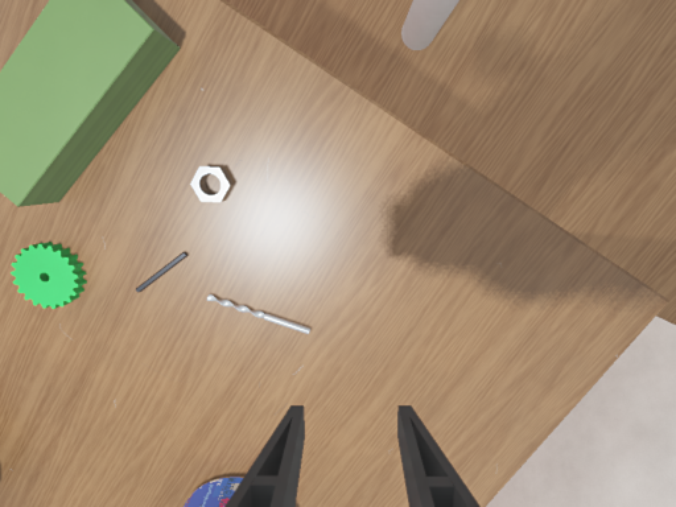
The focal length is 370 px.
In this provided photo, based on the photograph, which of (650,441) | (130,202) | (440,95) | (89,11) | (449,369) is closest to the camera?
(89,11)

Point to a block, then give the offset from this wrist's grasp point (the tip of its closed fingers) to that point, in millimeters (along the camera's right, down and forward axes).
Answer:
[73,91], offset (-134, -122, 88)

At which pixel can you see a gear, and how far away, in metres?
(49, 275), 0.225 metres

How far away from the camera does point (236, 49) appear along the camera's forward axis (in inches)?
7.97

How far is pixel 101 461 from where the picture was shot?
0.265 m

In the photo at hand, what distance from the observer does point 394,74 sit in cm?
103.7

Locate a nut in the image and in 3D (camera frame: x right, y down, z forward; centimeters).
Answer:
[202,188], at (-7.9, -3.8, 21.4)

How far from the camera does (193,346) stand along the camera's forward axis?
243 millimetres

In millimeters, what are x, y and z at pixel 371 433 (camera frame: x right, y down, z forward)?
(23, 125, 255)

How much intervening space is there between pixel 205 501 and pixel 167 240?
175 mm

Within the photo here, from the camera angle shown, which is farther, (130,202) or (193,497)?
(193,497)

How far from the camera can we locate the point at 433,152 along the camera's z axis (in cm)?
21.3

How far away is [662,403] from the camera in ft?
1.196

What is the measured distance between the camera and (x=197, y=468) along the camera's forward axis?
0.868ft

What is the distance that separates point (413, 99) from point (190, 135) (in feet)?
3.166

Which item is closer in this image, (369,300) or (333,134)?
(333,134)

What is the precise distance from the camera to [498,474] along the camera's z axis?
261mm

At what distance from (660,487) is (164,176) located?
1.579 ft

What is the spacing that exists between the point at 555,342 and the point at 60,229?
12.65 inches

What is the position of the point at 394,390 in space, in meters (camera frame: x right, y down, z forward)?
(0.038, 0.092, 0.247)
